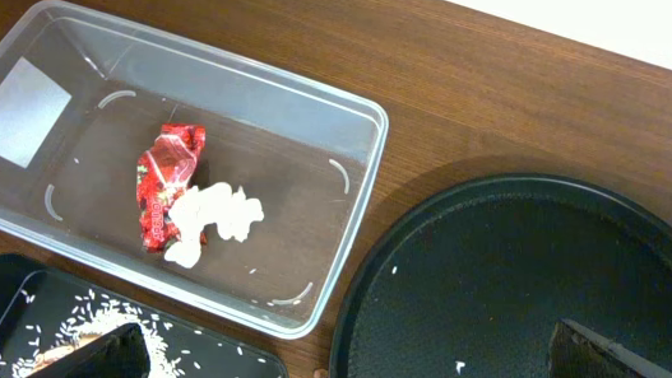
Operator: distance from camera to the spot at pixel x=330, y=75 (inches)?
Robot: 17.7 in
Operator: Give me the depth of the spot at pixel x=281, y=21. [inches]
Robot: 18.7 in
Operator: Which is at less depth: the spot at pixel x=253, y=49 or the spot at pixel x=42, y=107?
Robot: The spot at pixel x=42, y=107
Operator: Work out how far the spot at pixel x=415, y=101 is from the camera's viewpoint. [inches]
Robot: 17.2 in
